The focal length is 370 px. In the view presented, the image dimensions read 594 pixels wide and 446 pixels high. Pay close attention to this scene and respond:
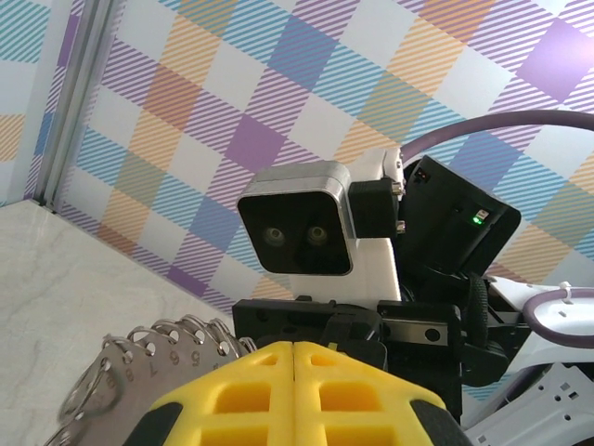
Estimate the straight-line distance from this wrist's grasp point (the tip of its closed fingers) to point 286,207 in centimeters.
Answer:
6.5

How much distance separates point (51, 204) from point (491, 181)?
0.852m

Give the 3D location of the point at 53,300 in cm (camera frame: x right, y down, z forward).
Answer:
(-35.3, 11.3, 53.4)

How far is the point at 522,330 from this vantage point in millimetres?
248

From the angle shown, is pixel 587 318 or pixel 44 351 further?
pixel 44 351

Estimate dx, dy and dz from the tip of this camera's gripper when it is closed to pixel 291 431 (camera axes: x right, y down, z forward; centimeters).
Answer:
(-0.1, -0.3, -3.6)

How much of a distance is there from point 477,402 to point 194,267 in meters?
0.655

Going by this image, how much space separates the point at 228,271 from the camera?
29.62 inches

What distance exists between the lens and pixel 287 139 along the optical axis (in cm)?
65.0

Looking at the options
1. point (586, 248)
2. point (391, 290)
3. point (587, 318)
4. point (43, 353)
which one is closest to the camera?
point (391, 290)

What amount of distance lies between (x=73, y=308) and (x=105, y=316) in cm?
4.5

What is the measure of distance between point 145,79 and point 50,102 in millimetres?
172

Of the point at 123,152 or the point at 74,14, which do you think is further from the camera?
the point at 123,152

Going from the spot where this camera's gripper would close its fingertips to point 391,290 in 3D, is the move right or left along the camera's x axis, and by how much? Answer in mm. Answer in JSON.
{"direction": "right", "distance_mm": 45}

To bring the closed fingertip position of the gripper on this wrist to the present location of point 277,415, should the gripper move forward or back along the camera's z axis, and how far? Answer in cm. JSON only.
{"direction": "back", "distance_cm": 3.3}

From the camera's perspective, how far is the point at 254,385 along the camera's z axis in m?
0.071

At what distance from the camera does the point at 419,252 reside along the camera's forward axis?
211 millimetres

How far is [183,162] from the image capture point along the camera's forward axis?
0.695 m

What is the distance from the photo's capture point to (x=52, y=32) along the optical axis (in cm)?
57.2

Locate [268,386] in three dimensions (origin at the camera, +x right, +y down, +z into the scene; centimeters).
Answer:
(-0.4, 3.1, 7.0)

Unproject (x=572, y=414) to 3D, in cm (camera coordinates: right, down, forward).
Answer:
(28.1, 19.1, 36.2)

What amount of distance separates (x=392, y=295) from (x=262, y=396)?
4.30 inches

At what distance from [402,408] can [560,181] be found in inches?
27.46

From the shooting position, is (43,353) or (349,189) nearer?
(349,189)

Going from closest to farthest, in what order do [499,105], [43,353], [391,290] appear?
[391,290], [43,353], [499,105]

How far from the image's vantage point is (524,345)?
25.1 centimetres

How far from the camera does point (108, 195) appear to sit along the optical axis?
744 mm
